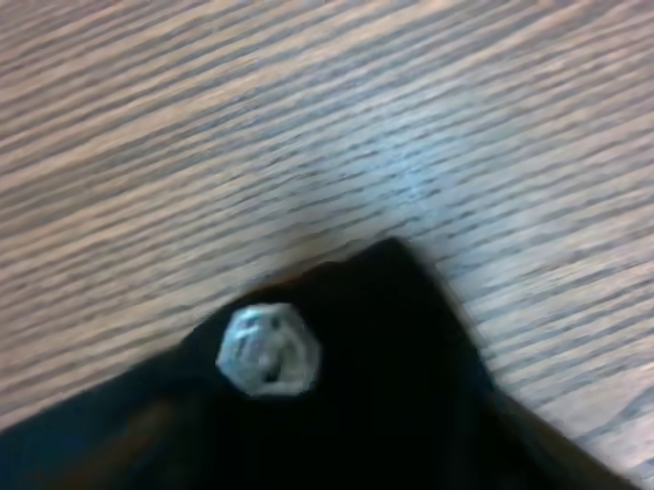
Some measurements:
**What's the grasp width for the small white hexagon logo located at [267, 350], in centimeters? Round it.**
2 cm.

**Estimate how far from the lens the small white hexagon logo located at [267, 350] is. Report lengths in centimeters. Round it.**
10 cm.

